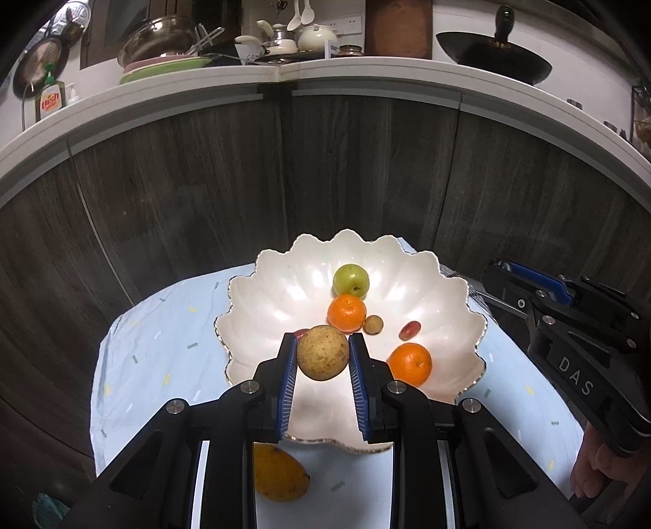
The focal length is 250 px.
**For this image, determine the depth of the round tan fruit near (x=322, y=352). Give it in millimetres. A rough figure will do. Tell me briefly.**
Looks like 106 millimetres.

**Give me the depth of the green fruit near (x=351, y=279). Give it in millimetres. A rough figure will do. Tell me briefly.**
308 millimetres from the camera.

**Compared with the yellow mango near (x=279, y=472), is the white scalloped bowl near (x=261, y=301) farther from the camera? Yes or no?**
yes

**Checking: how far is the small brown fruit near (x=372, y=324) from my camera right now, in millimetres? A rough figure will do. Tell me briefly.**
Estimated at 282 millimetres.

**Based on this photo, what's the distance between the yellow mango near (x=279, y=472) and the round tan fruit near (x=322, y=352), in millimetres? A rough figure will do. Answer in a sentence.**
The distance is about 136 millimetres.

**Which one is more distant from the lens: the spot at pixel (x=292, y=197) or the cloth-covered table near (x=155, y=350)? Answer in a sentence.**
It would be the spot at pixel (x=292, y=197).

